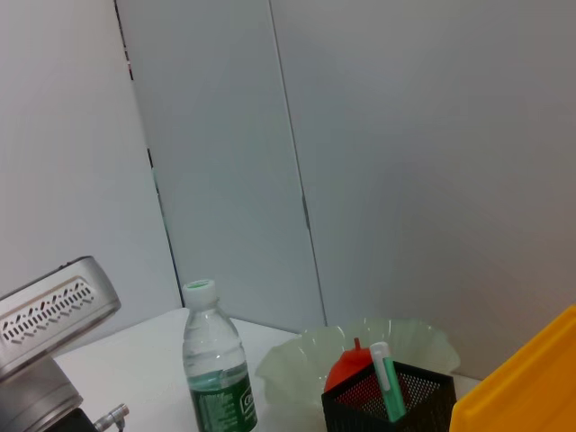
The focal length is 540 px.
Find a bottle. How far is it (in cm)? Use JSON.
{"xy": [212, 351], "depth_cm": 51.6}
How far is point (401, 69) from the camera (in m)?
0.579
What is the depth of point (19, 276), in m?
0.901
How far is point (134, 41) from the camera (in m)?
0.965
